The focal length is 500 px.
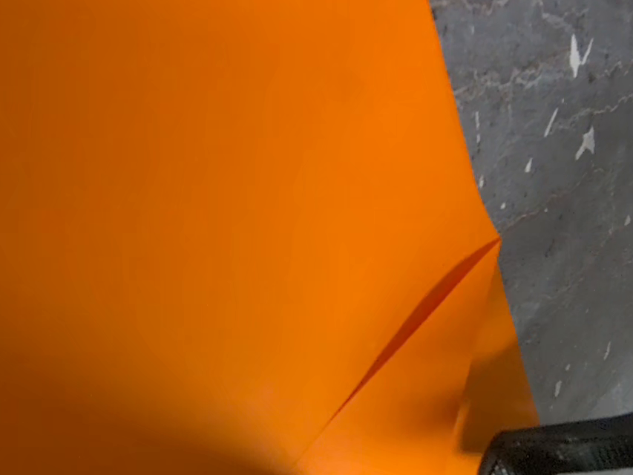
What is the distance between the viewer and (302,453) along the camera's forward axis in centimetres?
9.0

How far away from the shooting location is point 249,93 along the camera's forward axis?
7.3cm

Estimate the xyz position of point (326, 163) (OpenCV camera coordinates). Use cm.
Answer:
(0.2, -1.1, 8.4)

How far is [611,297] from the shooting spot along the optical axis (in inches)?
6.96

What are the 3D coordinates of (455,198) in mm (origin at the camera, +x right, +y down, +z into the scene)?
(29, -7, 108)

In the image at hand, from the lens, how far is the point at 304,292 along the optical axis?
8.5 cm

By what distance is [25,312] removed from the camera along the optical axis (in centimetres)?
5.8

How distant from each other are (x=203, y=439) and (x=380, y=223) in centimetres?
4.7

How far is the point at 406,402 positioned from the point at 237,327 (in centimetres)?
4.9

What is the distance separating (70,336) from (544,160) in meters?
0.117

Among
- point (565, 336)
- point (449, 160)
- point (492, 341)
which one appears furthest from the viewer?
point (565, 336)

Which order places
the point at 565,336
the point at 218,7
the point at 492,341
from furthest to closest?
the point at 565,336
the point at 492,341
the point at 218,7

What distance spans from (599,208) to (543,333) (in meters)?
0.041

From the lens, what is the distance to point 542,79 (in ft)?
0.408

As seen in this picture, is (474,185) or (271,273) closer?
(271,273)

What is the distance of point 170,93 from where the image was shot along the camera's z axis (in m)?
0.066

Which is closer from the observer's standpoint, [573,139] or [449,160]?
[449,160]

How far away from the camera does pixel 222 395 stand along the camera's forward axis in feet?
0.254

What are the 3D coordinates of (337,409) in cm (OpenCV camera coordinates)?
(0.4, 3.1, 9.4)

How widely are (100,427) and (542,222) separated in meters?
0.117

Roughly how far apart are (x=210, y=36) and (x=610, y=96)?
0.128 meters

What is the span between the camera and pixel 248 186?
2.97 inches

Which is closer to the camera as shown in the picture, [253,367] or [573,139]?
[253,367]
